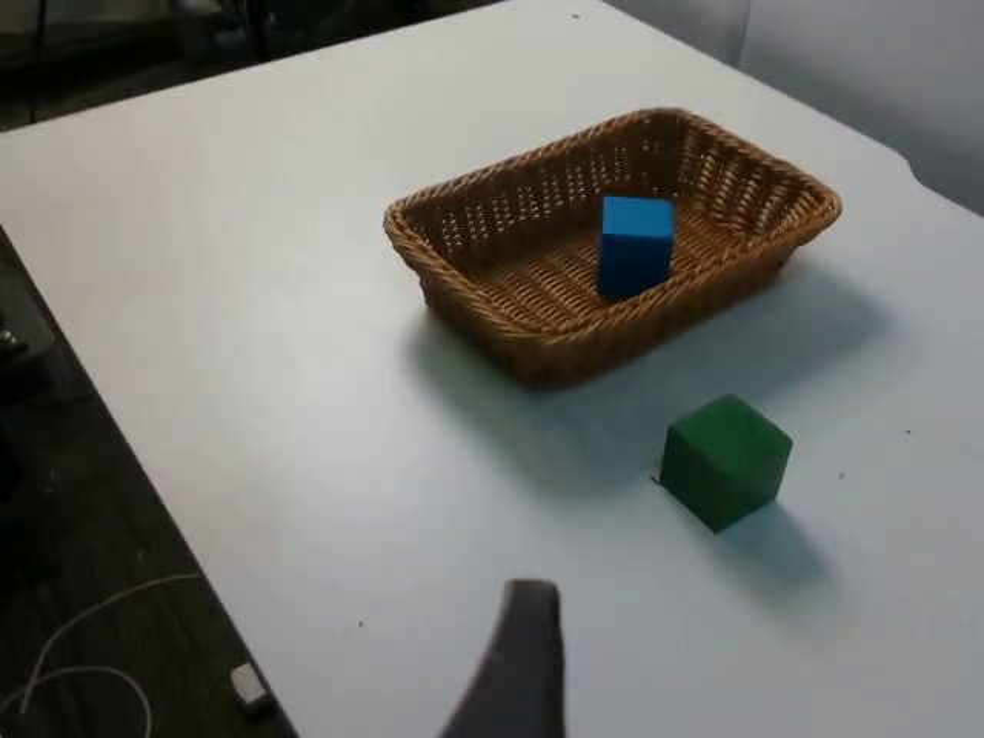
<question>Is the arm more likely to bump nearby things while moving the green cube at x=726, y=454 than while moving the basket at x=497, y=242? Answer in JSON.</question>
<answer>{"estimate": "no"}</answer>
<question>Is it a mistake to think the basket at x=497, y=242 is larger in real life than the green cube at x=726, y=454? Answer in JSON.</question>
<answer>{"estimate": "no"}</answer>
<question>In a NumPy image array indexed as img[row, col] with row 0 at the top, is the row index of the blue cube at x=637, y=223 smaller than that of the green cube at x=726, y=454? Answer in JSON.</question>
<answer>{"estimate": "yes"}</answer>
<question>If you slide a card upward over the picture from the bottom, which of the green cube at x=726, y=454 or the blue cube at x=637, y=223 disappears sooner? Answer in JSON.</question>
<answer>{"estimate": "the green cube"}</answer>
